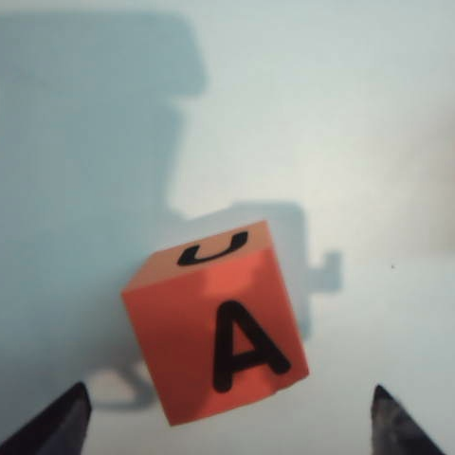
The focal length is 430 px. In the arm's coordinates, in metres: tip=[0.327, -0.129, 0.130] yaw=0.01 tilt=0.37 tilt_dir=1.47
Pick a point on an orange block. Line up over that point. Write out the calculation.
Orange block: pixel (213, 321)
Where the gripper would land: (236, 320)
Error right in the picture ≈ -0.008 m
Error up in the picture ≈ 0.000 m
Picture right, in the arm's axes = (cos(yaw), sin(yaw)) = (cos(0.01), sin(0.01)) = (1.000, 0.010)
Picture up, in the arm's axes = (-sin(yaw), cos(yaw)) = (-0.010, 1.000)
Move = error right * picture right + error up * picture up = -0.008 * (1.000, 0.010) + 0.000 * (-0.010, 1.000) = (-0.008, 0.000) m
Goal = tip + move = (0.327, -0.129) + (-0.008, 0.000) = (0.319, -0.129) m
Distance to move = sqrt((-0.008)^2 + 0.000^2) = 0.008 m
Lined up to begin with (within 0.02 m)? 0.008 < 0.02, so yes
